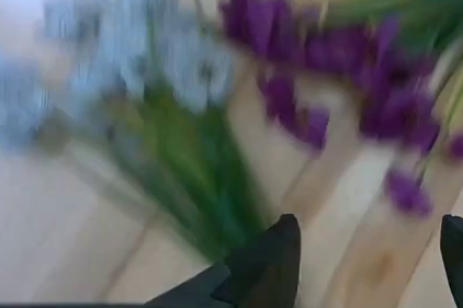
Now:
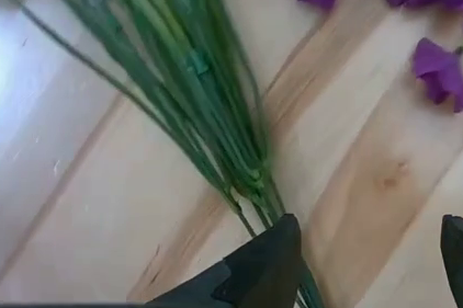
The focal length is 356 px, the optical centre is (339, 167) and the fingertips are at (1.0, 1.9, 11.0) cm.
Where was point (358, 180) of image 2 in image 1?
[352, 278]
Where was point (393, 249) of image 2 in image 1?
out of view
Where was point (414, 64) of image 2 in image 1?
[388, 182]
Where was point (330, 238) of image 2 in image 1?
out of view
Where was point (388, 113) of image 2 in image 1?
[373, 222]
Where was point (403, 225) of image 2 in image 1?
out of view
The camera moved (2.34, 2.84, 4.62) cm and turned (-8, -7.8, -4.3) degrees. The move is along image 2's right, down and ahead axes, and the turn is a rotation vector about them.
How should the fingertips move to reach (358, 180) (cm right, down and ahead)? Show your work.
Match in image 1: (352, 278)
Lens distortion: small
Corrected for the turn = (352, 278) rotated by (8, 7.8, 4.3) degrees = (393, 229)
Parallax in y = 229 - 180 = 49 px
Pixels from centre = 229 - 167 = 62 px
Depth = (focal length * move down - pixels from centre * move ahead) / parallax = (356 * 2.84 - 62 * 4.62) / 49 = (1011.04 - 286.44) / 49 = 724.6 / 49 = 14.8 cm
Right of the camera = (x - centre x) * depth / focal length = (358 - 339) * 14.8 / 356 = 0.8 cm
Down from the camera = (y - centre y) * depth / focal length = (180 - 167) * 14.8 / 356 = 0.5 cm
From the fingertips = (right, down, depth) - fingertips = (0.8, 0.5, 14.8) - (1.0, 1.9, 11.0) = (-0.2, -1.4, 3.8) cm
Between the fingers? no
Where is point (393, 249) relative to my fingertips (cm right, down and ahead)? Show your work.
Match in image 1: out of view, so can't triangulate
Depth: about 15.4 cm
Right of the camera = (x - centre x) * depth / focal length = (393 - 339) * 15.4 / 356 = 2.3 cm
Down from the camera = (y - centre y) * depth / focal length = (249 - 167) * 15.4 / 356 = 3.5 cm
From the fingertips = (right, down, depth) - fingertips = (2.3, 3.5, 15.4) - (1.0, 1.9, 11.0) = (1.3, 1.6, 4.4) cm
Between the fingers? no
